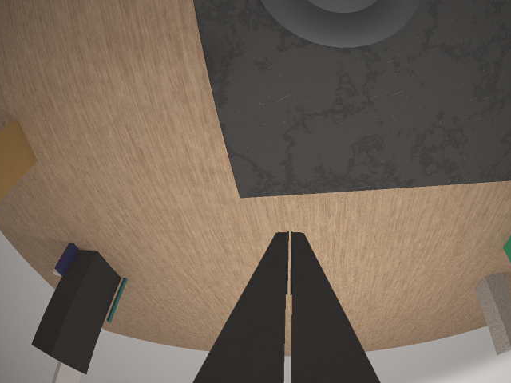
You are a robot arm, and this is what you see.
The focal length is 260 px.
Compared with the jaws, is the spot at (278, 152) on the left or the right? left
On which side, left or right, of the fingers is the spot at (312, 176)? right
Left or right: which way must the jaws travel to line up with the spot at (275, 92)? left
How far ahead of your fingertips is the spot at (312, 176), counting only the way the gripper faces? approximately 30.6cm
